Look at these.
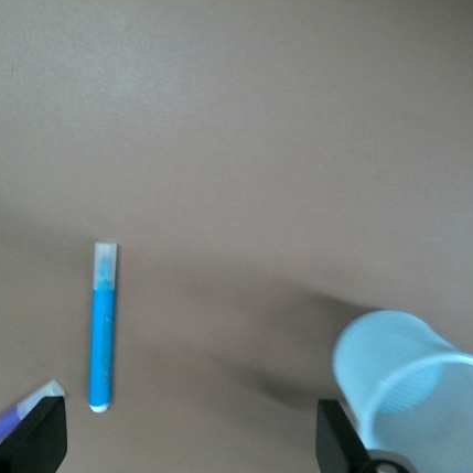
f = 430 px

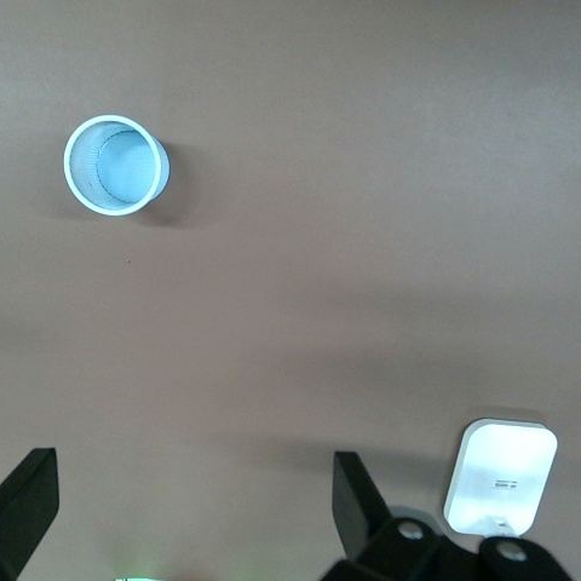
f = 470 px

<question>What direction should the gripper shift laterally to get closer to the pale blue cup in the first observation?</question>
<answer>right</answer>
